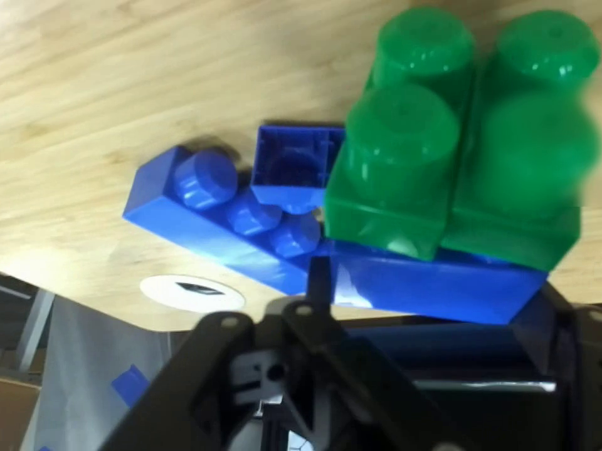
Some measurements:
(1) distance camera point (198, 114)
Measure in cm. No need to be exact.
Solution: The camera is 22 centimeters from point (198, 114).
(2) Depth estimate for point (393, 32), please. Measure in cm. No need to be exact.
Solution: Close to 13 centimeters.
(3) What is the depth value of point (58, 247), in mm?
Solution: Maybe 371 millimeters.
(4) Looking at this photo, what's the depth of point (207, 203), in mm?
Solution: Estimated at 225 millimeters.
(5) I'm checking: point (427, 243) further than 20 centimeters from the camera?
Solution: nope
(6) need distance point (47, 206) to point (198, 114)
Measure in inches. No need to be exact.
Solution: Just about 6 inches.
